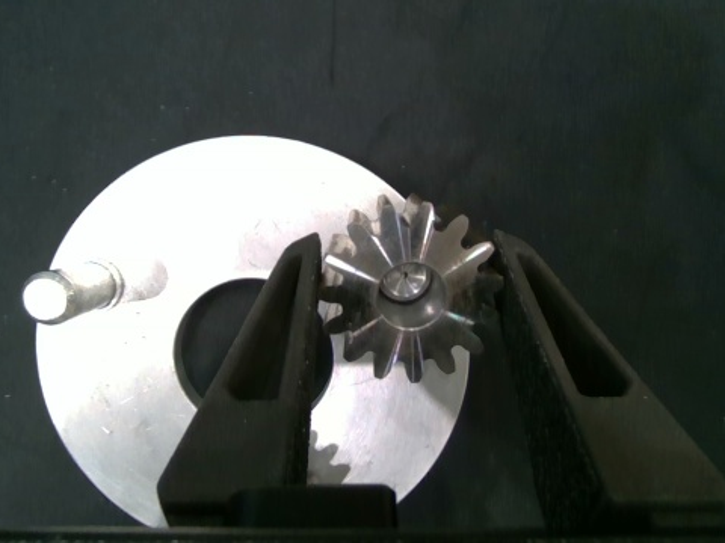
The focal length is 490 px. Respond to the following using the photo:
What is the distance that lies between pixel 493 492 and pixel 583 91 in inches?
5.43

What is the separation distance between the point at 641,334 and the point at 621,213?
41 millimetres

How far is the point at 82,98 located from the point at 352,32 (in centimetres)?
8.8

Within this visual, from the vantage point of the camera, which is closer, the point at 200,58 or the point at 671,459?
the point at 671,459

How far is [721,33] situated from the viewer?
0.155 meters

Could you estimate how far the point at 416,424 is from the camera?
0.161 m

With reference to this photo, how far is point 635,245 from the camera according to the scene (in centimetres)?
16.2

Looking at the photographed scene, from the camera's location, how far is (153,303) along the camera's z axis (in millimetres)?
154

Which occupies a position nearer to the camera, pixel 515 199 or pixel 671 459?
pixel 671 459

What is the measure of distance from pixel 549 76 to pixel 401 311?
0.325ft

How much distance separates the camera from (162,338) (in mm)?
155

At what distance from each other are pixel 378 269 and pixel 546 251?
3.03 inches

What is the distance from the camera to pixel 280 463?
2.61 inches

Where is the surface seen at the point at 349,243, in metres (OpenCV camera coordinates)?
(-0.003, -0.007, 0.115)

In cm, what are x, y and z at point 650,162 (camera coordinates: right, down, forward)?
(9.3, -3.6, 15.9)

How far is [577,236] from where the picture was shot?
16.1cm

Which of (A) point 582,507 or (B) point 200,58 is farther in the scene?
(B) point 200,58

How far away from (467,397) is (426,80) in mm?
105

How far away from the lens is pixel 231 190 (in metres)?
0.150

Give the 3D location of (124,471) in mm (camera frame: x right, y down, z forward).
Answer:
(-78, 65, 159)

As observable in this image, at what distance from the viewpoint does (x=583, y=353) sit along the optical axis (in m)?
0.088
